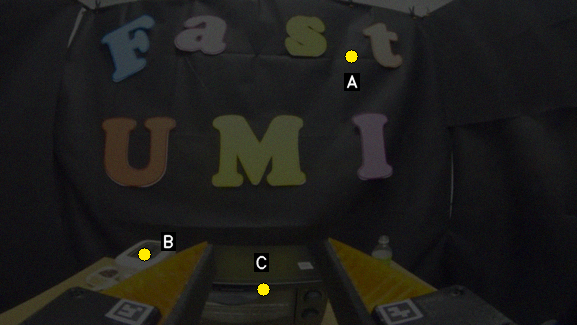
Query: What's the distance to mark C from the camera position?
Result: Depth: 0.44 metres.
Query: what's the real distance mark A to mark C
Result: I'd say 1.17 metres.
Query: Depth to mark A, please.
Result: Roughly 1.14 metres.
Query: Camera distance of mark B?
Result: 0.58 metres, roughly.
